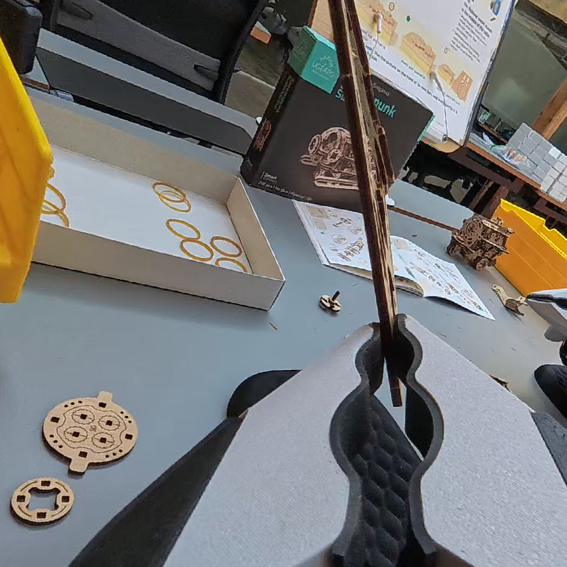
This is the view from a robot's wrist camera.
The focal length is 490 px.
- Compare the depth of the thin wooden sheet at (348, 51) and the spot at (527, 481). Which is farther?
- The thin wooden sheet at (348, 51).
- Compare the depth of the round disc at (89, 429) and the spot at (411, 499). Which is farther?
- The round disc at (89, 429).
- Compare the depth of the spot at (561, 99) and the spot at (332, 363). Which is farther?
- The spot at (561, 99).
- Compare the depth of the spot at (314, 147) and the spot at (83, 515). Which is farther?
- The spot at (314, 147).
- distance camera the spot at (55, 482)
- 23.1 centimetres.
